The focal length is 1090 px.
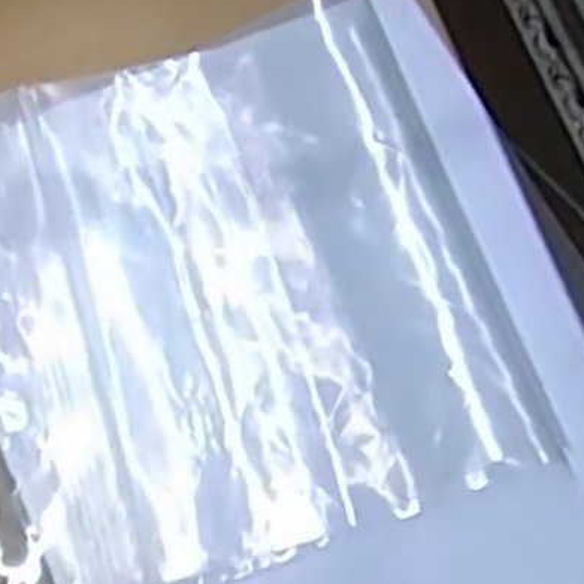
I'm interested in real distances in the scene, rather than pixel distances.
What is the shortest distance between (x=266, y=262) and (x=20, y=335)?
0.224ft

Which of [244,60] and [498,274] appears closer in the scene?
[498,274]

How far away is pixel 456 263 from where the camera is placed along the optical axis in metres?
0.304

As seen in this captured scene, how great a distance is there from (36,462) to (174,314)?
53mm

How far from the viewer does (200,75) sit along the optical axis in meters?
0.333

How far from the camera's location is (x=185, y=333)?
30.1cm

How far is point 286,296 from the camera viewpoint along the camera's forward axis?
304 mm

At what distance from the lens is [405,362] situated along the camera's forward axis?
287 millimetres

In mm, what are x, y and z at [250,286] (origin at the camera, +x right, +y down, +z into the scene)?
(-12, -2, 307)

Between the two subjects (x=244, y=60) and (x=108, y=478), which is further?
(x=244, y=60)

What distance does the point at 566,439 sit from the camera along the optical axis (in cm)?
28.5

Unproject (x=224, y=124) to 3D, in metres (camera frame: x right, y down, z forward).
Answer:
(-0.020, -0.050, 0.326)

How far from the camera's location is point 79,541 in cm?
27.8

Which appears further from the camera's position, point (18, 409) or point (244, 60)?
point (244, 60)

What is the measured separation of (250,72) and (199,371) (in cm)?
9.6

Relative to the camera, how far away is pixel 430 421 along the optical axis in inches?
11.15

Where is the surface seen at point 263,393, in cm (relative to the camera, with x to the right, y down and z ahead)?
(-0.7, 2.7, 29.5)

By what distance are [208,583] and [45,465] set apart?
2.05 inches

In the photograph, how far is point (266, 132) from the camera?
12.72 inches

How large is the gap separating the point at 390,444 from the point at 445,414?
17 millimetres

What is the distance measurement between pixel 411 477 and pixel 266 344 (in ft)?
0.176
